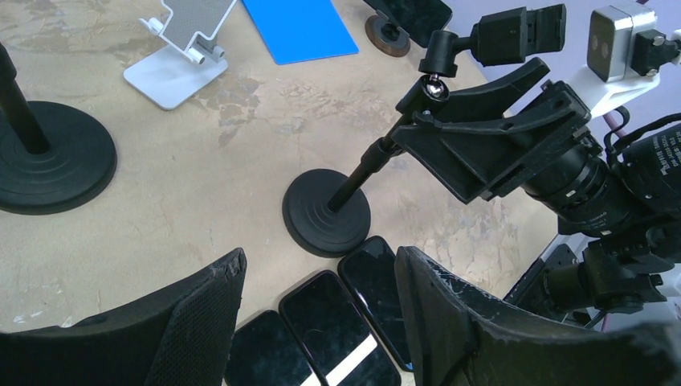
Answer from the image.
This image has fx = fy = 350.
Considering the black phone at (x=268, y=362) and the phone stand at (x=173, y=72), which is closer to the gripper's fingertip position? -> The black phone
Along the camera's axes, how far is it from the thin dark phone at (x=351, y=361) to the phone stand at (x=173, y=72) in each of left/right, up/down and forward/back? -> 20.9 cm left, 31.7 cm up and 4.7 cm forward
